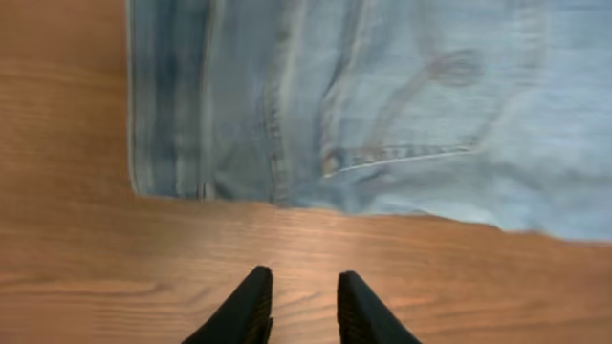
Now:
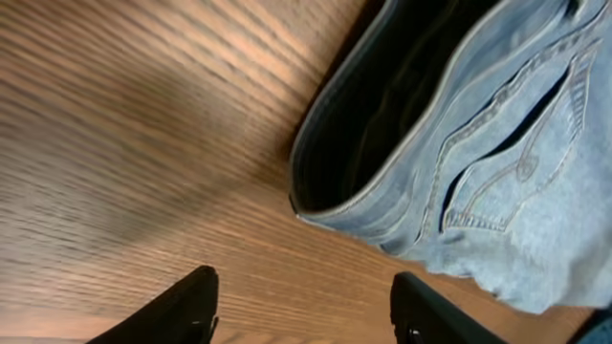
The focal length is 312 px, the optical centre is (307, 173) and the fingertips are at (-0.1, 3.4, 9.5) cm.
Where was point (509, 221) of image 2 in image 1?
[483, 135]
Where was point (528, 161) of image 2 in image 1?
[450, 61]
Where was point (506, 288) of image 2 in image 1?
[490, 215]
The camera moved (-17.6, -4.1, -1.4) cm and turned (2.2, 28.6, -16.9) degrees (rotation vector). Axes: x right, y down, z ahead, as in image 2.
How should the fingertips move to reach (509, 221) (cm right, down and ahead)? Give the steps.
In image 1: (483, 135)
Lens distortion: small
Without the rotation = (483, 135) rotated by (-2.2, -28.6, 16.9) degrees = (314, 176)
Shift in x = 314 - 509 = -195 px
Pixels from centre = 314 - 307 = 7 px
Depth = (focal length * move right - pixels from centre * move ahead) / shift = (312 * (-17.6) - 7 * (-1.4)) / (-195) = (-5491.2 - (-9.8)) / (-195) = -5481.4 / (-195) = 28.1 cm
Right of the camera: about 18.4 cm
Down from the camera: about 4.4 cm
Offset = (right, down, depth) - fingertips = (18.4, 4.4, 28.1) - (-0.1, 3.4, 9.5) = (18.5, 1.0, 18.6) cm
If I closed now, would that point be between the fingertips? no
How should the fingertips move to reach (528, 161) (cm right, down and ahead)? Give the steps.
In image 1: (450, 61)
Lens distortion: small
Without the rotation = (450, 61) rotated by (-2.2, -28.6, 16.9) degrees = (308, 105)
Shift in x = 308 - 528 = -220 px
Pixels from centre = 308 - 307 = 1 px
Depth = (focal length * move right - pixels from centre * move ahead) / shift = (312 * (-17.6) - 1 * (-1.4)) / (-220) = (-5491.2 - (-1.4)) / (-220) = -5489.8 / (-220) = 25.0 cm
Right of the camera: about 18.0 cm
Down from the camera: about -0.9 cm
Offset = (right, down, depth) - fingertips = (18.0, -0.9, 25.0) - (-0.1, 3.4, 9.5) = (18.1, -4.3, 15.5) cm
If I closed now, would that point be between the fingertips? no
